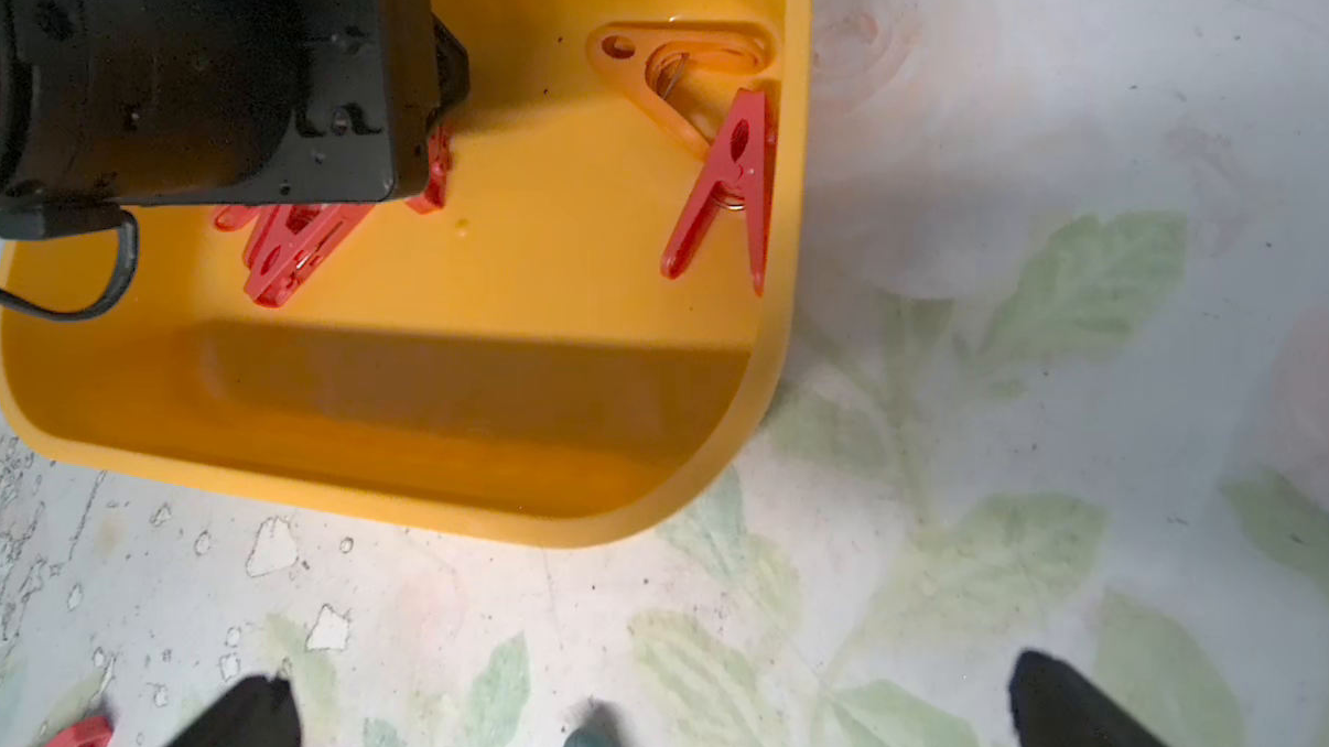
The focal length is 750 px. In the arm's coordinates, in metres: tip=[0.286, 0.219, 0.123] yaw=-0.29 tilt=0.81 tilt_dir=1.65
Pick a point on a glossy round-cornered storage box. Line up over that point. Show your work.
Glossy round-cornered storage box: pixel (366, 423)
Going straight down, the gripper lands at: (786, 598)
Offset right in the image ~ -0.137 m
Offset up in the image ~ 0.045 m
Image right, in the arm's axes = (cos(yaw), sin(yaw)) = (cos(-0.29), sin(-0.29)) = (0.958, -0.286)
Image up, in the arm's axes = (-sin(yaw), cos(yaw)) = (0.286, 0.958)
Move = offset right * image right + offset up * image up = -0.137 * (0.958, -0.286) + 0.045 * (0.286, 0.958) = (-0.118, 0.082) m
Goal = tip + move = (0.286, 0.219) + (-0.118, 0.082) = (0.168, 0.301) m
Distance to move = sqrt((-0.118)**2 + 0.082**2) = 0.144 m
Lined up before the move (within 0.02 m)? 0.144 >= 0.02, so no
